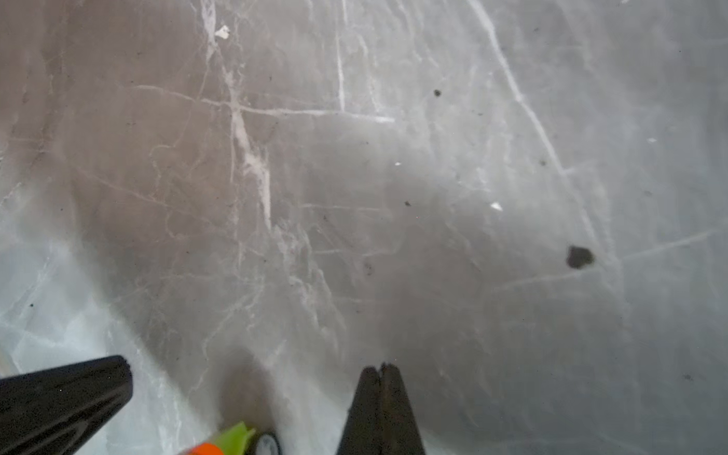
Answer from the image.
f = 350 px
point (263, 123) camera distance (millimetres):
144
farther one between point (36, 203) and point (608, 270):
point (36, 203)
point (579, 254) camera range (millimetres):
104
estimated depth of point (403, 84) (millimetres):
122
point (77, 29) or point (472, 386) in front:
point (472, 386)
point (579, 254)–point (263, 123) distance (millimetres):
124
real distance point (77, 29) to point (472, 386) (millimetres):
254
